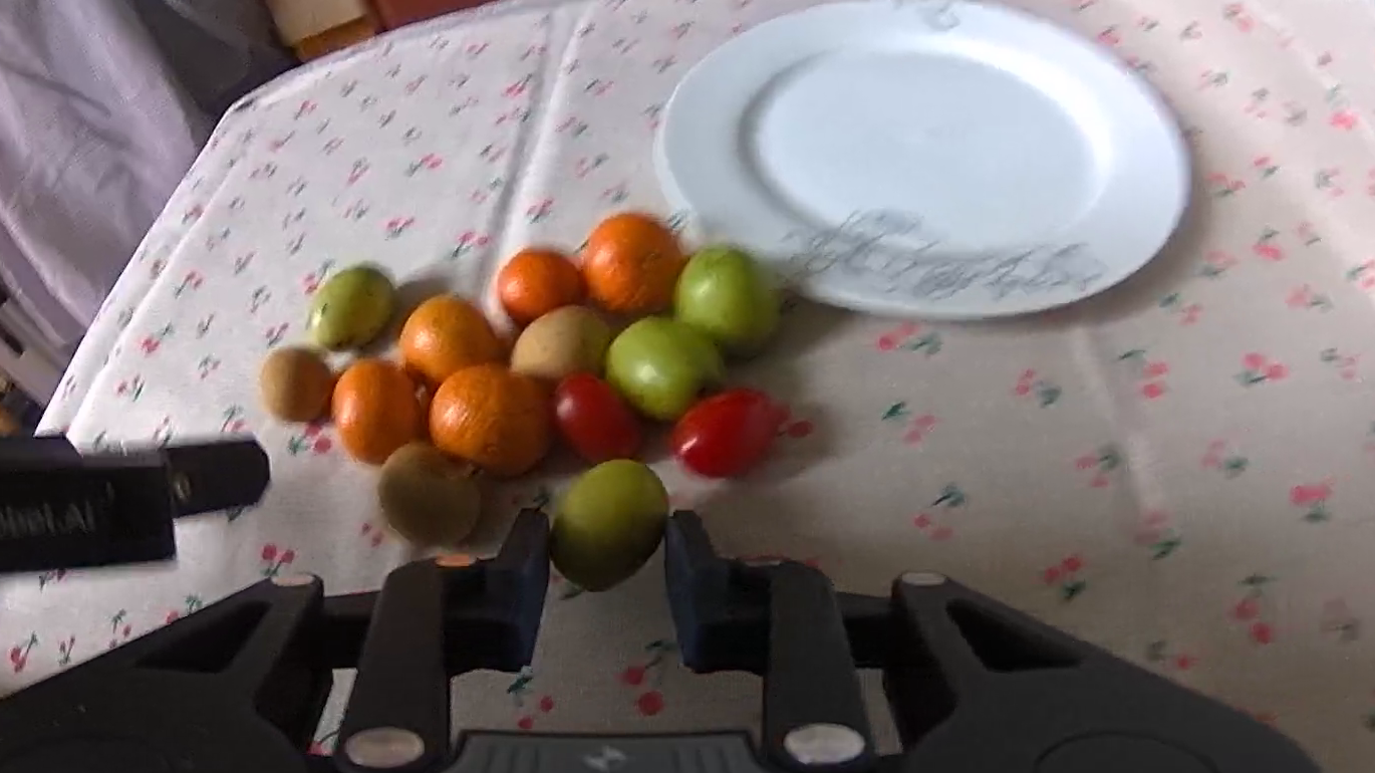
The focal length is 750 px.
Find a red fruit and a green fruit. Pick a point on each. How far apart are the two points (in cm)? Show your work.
Red fruit: pixel (727, 431), depth ≈ 18.1 cm
Green fruit: pixel (610, 517), depth ≈ 13.9 cm
Offset across the image ≈ 3.1 cm
Depth offset = 18.1 − 13.9 = 4.2 cm
Straight-line distance = √(offset across the image² + depth offset²) = √(3.1² + 4.2²) = 5.2 cm
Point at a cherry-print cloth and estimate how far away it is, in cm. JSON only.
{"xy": [1173, 467], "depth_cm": 15.3}
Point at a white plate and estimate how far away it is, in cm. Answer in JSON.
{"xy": [916, 155], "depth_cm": 25.4}
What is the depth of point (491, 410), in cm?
19.5
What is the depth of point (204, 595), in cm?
20.7
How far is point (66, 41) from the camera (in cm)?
45.3
